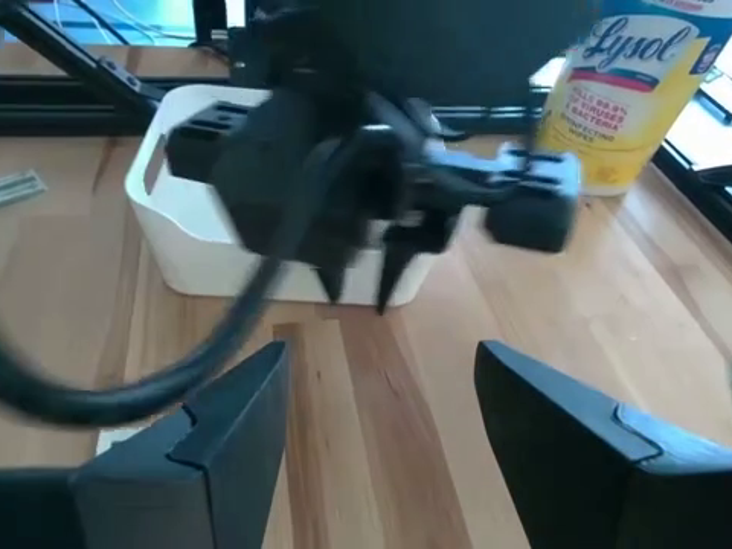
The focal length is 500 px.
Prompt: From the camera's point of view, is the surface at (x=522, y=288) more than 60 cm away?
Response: No.

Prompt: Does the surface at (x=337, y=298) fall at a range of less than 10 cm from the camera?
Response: No.

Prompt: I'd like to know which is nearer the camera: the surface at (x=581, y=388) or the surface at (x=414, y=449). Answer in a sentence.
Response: In the comparison between the surface at (x=581, y=388) and the surface at (x=414, y=449), the closer to the camera is the surface at (x=581, y=388).

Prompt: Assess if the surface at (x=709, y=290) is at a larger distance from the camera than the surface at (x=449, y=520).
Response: Yes.

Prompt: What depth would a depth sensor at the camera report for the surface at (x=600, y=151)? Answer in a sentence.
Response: The estimated depth of the surface at (x=600, y=151) from the camera is 43.7 cm.

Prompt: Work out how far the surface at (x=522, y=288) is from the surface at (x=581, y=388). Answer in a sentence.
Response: The segment joining the surface at (x=522, y=288) and the surface at (x=581, y=388) has a length of 30.5 cm.

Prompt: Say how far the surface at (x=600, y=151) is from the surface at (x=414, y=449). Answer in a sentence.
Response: The surface at (x=414, y=449) lies at a distance from the surface at (x=600, y=151) of about 31.4 cm.

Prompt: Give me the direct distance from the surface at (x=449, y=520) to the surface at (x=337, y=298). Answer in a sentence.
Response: The surface at (x=337, y=298) lies at a distance from the surface at (x=449, y=520) of about 13.1 cm.

